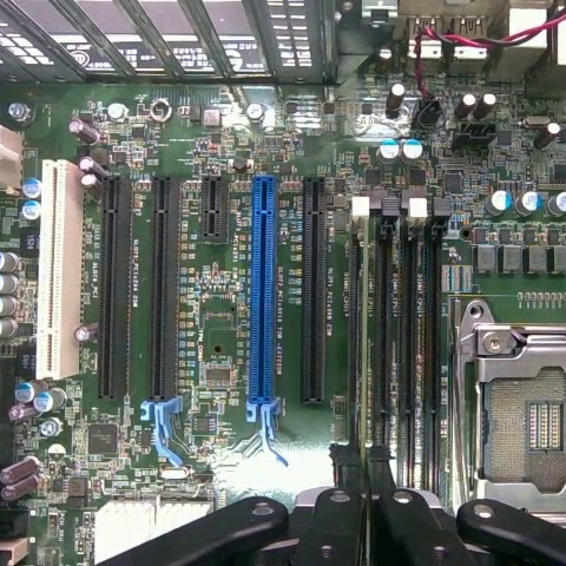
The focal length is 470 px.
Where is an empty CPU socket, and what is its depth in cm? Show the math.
Position in the image: (546, 426)
Edges: (547, 368), (547, 492)
Size in pixels = 492 - 368 = 124 px
Actual size ≈ 5.0 cm
Distance = focal length · actual size / size in pixels = 470 · 5.0 / 124 = 19.0 cm
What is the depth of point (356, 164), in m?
0.195
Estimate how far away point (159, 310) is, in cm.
19.2
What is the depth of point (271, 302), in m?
0.187
